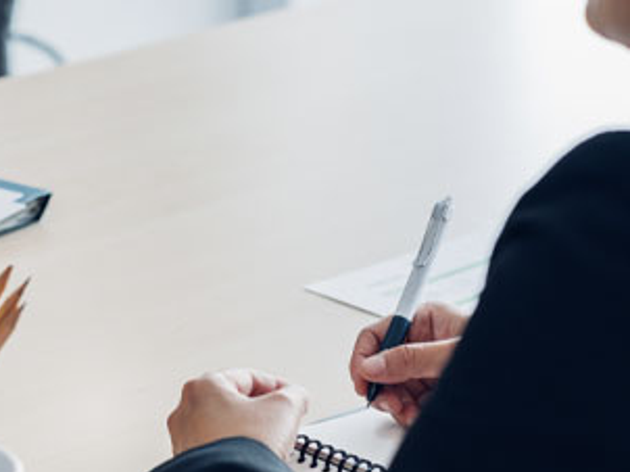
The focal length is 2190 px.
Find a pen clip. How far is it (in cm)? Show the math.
Position in the image: (434, 232)
Edges: (420, 266), (447, 199)
Span in the image = sqrt((447 - 420)**2 + (266 - 199)**2) = 72 px
Actual span ~ 4.6 cm
Distance = focal length * actual span / span in the image = 2190 * 4.6 / 72 = 139.9 cm
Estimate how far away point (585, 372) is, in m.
0.98
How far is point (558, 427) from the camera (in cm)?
98.4
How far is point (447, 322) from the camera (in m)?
1.39
